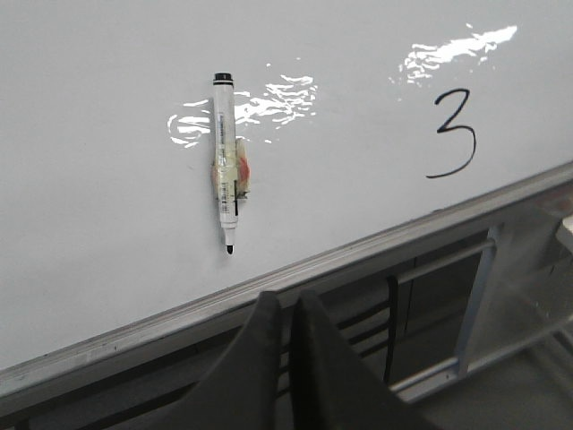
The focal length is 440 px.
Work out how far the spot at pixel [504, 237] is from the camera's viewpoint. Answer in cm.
around 53.1 cm
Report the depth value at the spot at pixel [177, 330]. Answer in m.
around 0.355 m
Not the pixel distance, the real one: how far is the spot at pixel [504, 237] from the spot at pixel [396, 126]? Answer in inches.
around 9.5 in
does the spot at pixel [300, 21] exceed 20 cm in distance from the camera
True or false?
true
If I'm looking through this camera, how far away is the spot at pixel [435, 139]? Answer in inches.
around 16.0 in
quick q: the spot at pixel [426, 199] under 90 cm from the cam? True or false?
true
